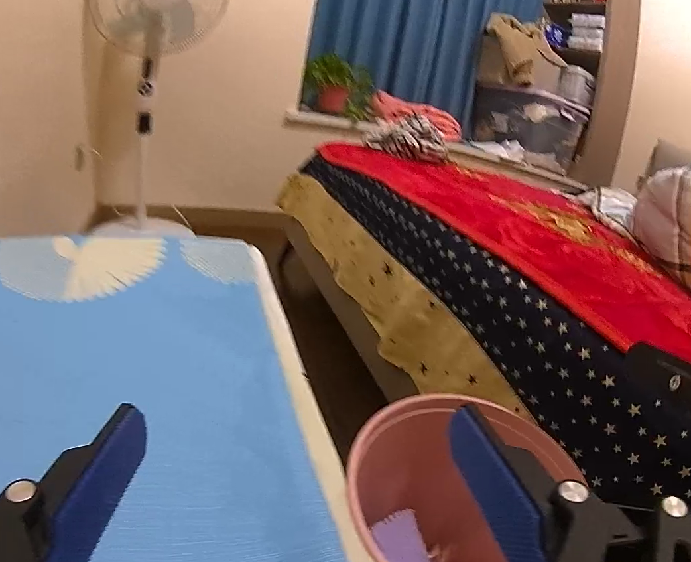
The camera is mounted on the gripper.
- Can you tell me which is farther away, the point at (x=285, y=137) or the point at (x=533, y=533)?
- The point at (x=285, y=137)
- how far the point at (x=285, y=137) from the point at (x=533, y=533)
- Approximately 65.3 inches
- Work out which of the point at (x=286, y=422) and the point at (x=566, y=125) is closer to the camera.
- The point at (x=286, y=422)
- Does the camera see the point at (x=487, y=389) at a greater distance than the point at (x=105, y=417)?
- Yes
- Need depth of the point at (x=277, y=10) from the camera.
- Approximately 51.4 inches
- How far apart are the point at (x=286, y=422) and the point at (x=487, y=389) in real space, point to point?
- Approximately 10.5 inches
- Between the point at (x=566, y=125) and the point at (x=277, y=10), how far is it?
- Approximately 69.5 inches
